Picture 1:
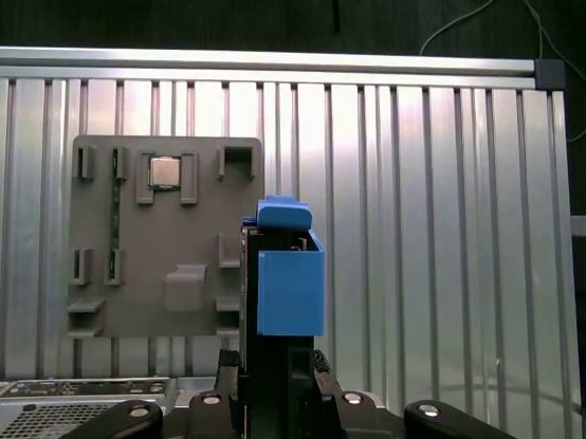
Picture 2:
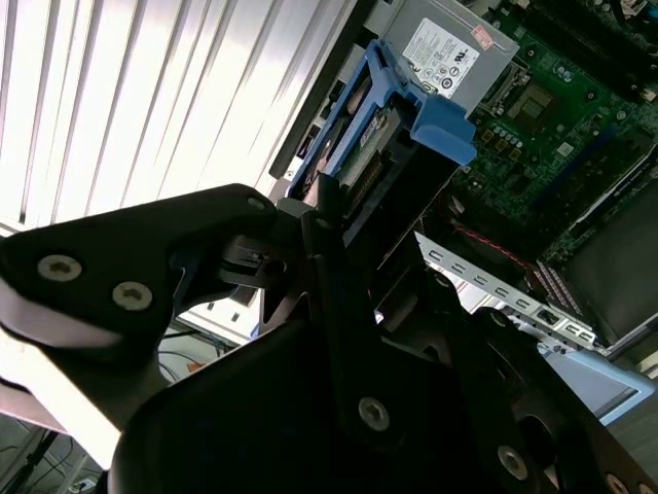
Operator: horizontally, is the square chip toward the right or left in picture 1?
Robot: left
